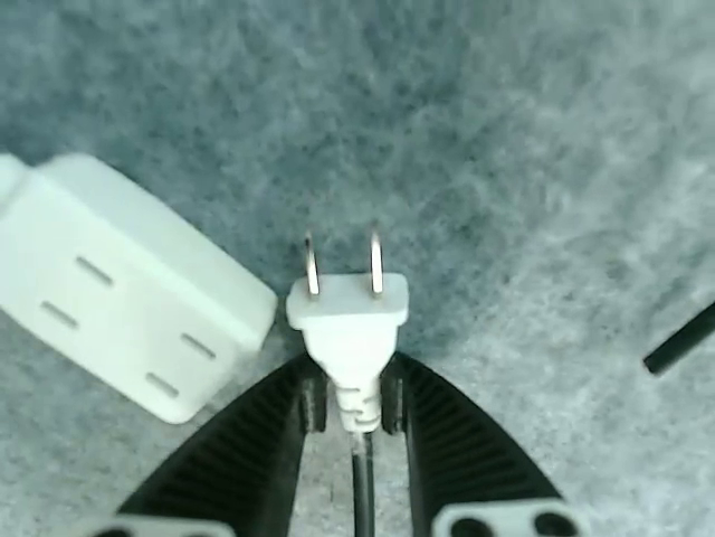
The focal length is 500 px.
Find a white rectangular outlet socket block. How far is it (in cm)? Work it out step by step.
Position in the image: (110, 279)
Opposite edges: (59, 351), (163, 205)
Span in the image = √((163 - 59)² + (351 - 205)²) = 179 px
Physical span ≈ 3.5 cm
Depth = focal length · physical span / span in the image = 500 · 3.5 / 179 = 9.8 cm
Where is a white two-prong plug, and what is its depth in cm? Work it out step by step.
Position in the image: (349, 316)
Opposite edges: (287, 313), (396, 342)
Span in the image = √((396 - 287)² + (342 - 313)²) = 113 px
Physical span ≈ 2.3 cm
Depth = focal length · physical span / span in the image = 500 · 2.3 / 113 = 10.2 cm
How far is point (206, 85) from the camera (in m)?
0.088
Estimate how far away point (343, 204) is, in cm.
9.8
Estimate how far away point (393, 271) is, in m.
0.104
